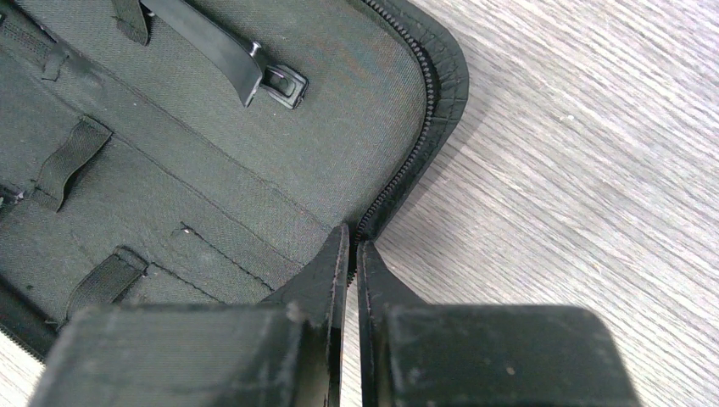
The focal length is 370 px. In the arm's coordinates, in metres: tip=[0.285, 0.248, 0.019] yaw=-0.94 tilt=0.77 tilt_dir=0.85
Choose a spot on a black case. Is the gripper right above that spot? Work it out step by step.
Black case: at (218, 184)
Going straight down, the gripper lands at: (355, 245)
Offset right in the picture ≈ -0.060 m
Offset up in the picture ≈ 0.025 m
Picture right, in the arm's axes = (cos(yaw), sin(yaw)) = (cos(-0.94), sin(-0.94)) = (0.590, -0.808)
Picture up, in the arm's axes = (-sin(yaw), cos(yaw)) = (0.808, 0.590)
Move = offset right × picture right + offset up × picture up = -0.060 × (0.590, -0.808) + 0.025 × (0.808, 0.590) = (-0.015, 0.063) m
New position = tip + move = (0.285, 0.248) + (-0.015, 0.063) = (0.270, 0.311) m
Length of the move = √((-0.015)² + 0.063²) = 0.065 m
Lined up (within 0.02 m)? 0.065 ≥ 0.02, so no
